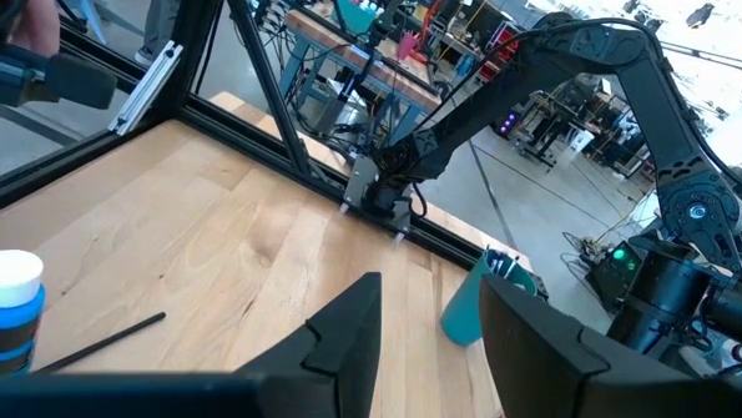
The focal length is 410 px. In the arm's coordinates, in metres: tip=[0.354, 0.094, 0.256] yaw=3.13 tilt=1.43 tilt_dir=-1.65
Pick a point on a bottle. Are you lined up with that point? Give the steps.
Bottle: at (20, 262)
Going straight down, the gripper lands: below the picture
Gap right in the picture ≈ -0.169 m
Gap up in the picture ≈ 0.105 m
Picture right, in the arm's axes = (cos(yaw), sin(yaw)) = (cos(3.13), sin(3.13)) = (-1.000, 0.012)
Picture up, in the arm's axes = (-sin(yaw), cos(yaw)) = (-0.012, -1.000)
Move = gap right × picture right + gap up × picture up = -0.169 × (-1.000, 0.012) + 0.105 × (-0.012, -1.000) = (0.168, -0.107) m
Target = tip + move = (0.354, 0.094) + (0.168, -0.107) = (0.522, -0.013) m
Length of the move = √(0.168² + (-0.107)²) = 0.199 m
Lined up (within 0.02 m)? 0.199 ≥ 0.02, so no
